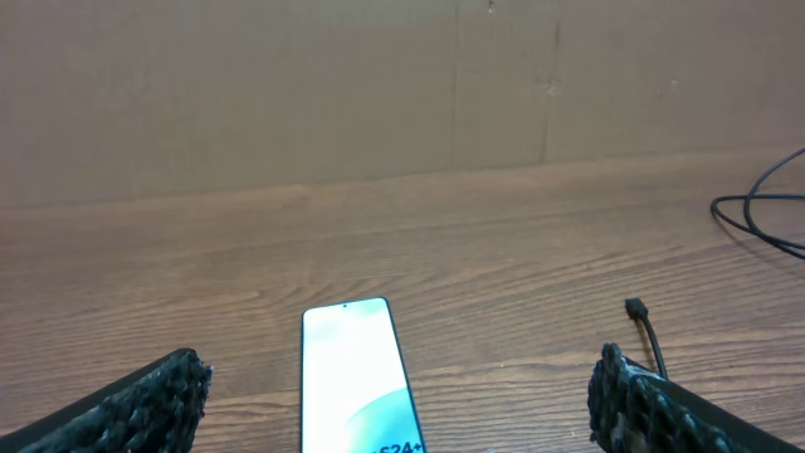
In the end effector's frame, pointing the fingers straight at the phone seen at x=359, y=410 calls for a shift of 28 mm left and 152 mm down.
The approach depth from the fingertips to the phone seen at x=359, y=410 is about 115 mm.
